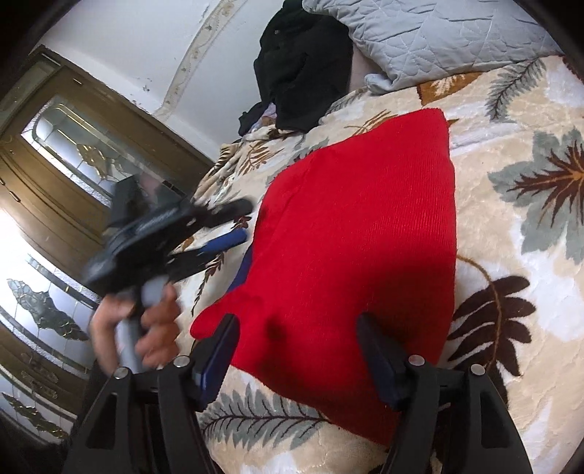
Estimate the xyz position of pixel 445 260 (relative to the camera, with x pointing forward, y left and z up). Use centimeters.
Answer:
(10.5, -8.3, -0.2)

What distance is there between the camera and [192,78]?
0.77 metres

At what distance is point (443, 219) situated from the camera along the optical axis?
0.369 feet

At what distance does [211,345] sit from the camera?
0.09 metres

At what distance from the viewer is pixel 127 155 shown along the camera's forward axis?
2.938 feet

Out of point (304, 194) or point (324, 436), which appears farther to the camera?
point (304, 194)

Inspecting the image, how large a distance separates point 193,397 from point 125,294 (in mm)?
160

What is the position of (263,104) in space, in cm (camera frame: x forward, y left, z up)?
(73.3, 12.9, 59.9)

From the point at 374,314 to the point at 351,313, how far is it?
0.047 feet

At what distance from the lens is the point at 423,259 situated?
0.361 feet

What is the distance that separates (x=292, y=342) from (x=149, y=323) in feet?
0.42

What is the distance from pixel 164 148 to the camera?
40.99 inches

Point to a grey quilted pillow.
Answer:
(438, 37)

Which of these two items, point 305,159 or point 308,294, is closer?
point 308,294

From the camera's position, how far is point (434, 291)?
0.10 meters

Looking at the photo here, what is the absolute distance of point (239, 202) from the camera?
207mm

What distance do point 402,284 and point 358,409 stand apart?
0.08 meters

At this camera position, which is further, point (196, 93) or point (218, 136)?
point (218, 136)
